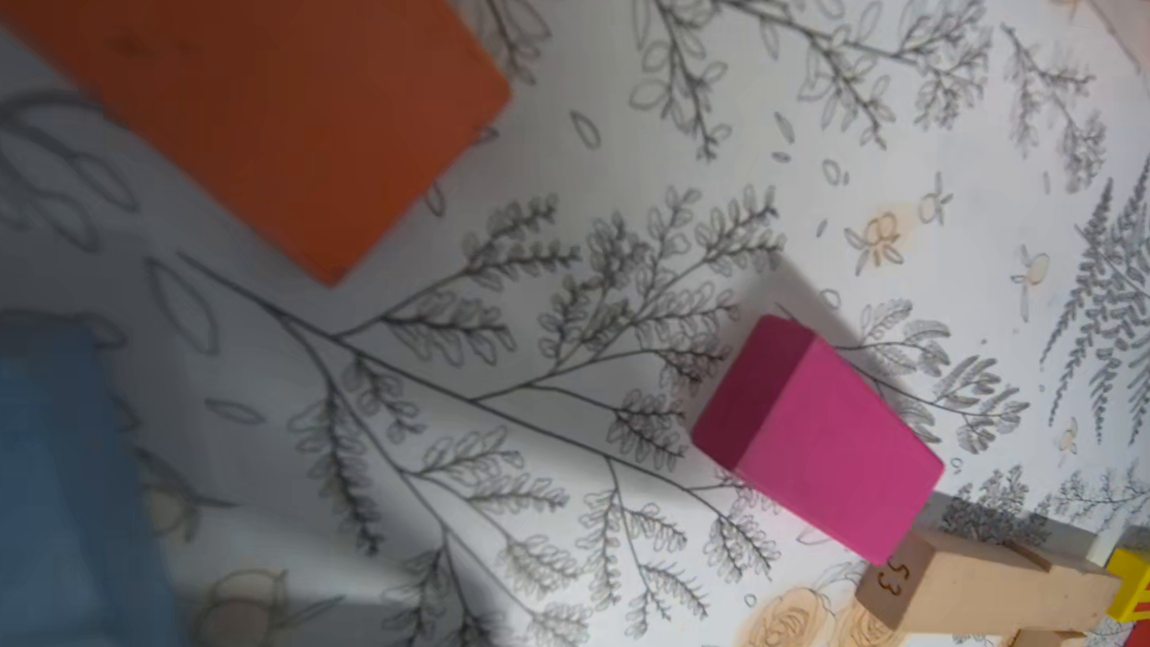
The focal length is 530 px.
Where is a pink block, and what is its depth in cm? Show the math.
Location: (799, 428)
Opposite edges: (782, 505), (863, 380)
Size in the image = √((863 − 782)² + (505 − 380)²) = 149 px
True size ≈ 2.7 cm
Depth = focal length × true size / size in the image = 530 × 2.7 / 149 = 9.6 cm
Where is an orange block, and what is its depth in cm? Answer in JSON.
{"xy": [283, 54], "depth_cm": 5.1}
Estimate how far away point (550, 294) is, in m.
0.084
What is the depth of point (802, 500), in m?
0.105
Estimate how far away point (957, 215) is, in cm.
12.2
